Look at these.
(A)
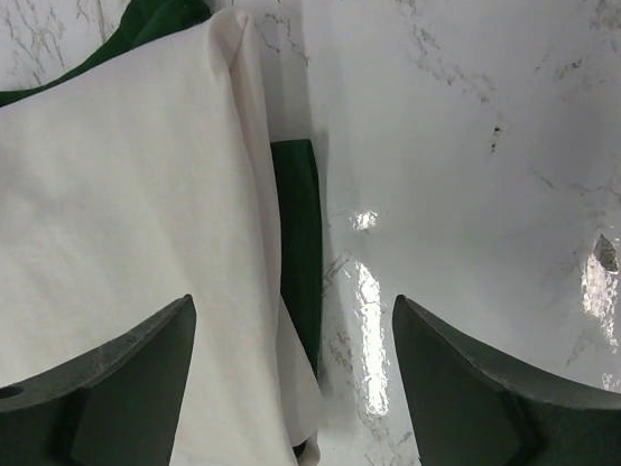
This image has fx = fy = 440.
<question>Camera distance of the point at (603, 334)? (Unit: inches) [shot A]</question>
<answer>about 6.1 inches</answer>
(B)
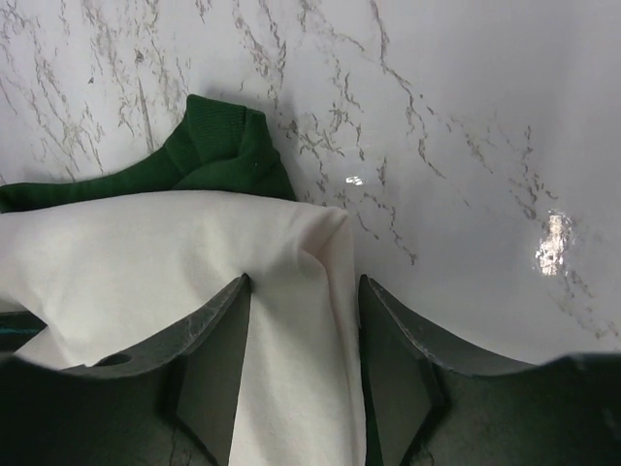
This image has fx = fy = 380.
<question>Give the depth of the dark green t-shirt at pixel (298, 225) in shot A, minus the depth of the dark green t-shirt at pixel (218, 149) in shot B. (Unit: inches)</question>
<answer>1.5 inches</answer>
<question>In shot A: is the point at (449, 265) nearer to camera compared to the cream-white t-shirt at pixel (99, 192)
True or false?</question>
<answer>true</answer>
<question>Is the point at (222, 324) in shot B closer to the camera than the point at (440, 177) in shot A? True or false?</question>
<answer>true</answer>
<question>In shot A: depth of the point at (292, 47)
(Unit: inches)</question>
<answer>about 7.7 inches</answer>
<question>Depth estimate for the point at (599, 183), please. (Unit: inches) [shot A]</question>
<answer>about 5.9 inches</answer>
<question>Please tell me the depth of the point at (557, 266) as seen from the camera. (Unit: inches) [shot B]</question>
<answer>about 4.7 inches</answer>
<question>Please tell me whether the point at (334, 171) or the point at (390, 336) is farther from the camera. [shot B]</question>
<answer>the point at (334, 171)</answer>
